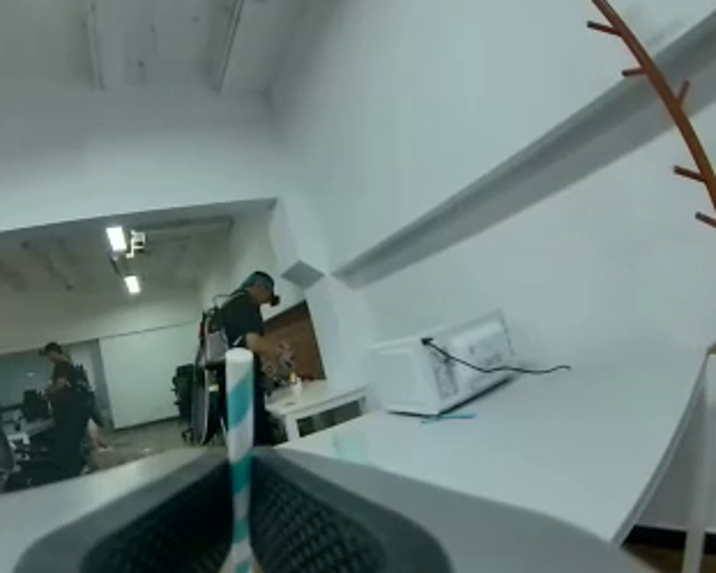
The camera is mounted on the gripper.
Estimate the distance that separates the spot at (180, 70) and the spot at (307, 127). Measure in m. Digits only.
1.18
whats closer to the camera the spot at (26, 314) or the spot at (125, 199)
spot at (125, 199)
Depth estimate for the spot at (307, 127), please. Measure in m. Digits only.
2.24
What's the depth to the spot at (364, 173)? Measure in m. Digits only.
1.87
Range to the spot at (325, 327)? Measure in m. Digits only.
2.48
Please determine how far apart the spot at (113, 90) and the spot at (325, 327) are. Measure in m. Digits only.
2.40
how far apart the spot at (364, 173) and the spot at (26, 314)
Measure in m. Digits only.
5.81
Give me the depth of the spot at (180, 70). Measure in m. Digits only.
2.21
